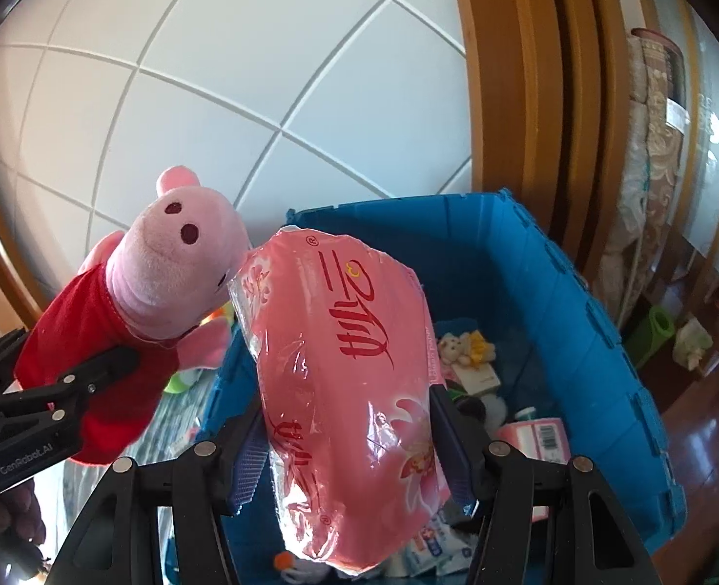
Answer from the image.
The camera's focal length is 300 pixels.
<question>From where this photo was taken, how far away is the tissue pack near (344, 391)? A rough figure will do.</question>
<answer>about 9 centimeters</answer>
<question>Is point (355, 253) set back farther from the camera than point (290, 481)?</question>
<answer>yes</answer>
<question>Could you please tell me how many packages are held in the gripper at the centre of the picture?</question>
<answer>There is one package held in the central gripper.</answer>
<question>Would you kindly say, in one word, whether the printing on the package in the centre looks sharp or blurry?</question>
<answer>Sharp</answer>
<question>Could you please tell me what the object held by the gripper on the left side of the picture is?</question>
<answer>It is a pink plush pig wearing red.</answer>
<question>If I'm looking through this camera, how far away is point (528, 88)? A rough figure will do.</question>
<answer>about 50 centimeters</answer>
<question>camera distance: point (348, 440) less than the blue bin near (598, 347)?</question>
<answer>yes</answer>
